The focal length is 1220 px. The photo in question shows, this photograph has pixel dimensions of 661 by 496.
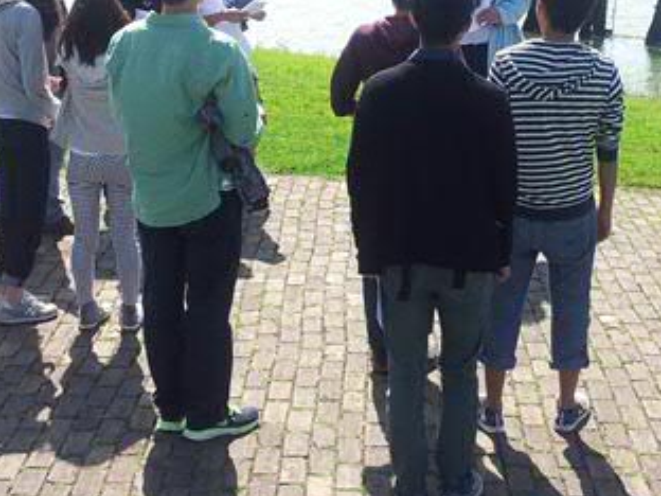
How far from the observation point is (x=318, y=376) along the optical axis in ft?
19.5

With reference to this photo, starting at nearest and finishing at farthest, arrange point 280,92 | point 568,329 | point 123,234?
point 568,329 → point 123,234 → point 280,92

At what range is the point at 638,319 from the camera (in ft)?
21.8

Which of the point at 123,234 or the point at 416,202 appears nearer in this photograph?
the point at 416,202

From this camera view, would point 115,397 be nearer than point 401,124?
No

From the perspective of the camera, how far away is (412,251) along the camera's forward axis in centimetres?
419

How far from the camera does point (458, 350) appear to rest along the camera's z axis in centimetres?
435

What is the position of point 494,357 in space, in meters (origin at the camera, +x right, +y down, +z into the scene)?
(0.70, 0.46, 5.15)

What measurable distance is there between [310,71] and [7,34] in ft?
31.7

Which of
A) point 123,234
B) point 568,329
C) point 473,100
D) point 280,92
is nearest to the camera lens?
point 473,100

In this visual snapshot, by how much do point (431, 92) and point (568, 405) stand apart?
191cm

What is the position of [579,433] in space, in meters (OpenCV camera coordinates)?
(1.10, 0.82, 5.33)

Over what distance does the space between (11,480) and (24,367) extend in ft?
3.93

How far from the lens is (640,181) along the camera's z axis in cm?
960

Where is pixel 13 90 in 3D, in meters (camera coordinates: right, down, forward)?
(-1.61, -0.81, 6.37)

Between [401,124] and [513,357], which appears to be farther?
[513,357]

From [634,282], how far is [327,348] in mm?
2116

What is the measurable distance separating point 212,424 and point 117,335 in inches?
55.3

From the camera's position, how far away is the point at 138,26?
479 centimetres

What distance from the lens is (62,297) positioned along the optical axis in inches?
279

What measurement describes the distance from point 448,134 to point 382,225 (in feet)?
1.37

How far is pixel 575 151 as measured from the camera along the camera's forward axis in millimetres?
4737

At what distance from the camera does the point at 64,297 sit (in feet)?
23.2
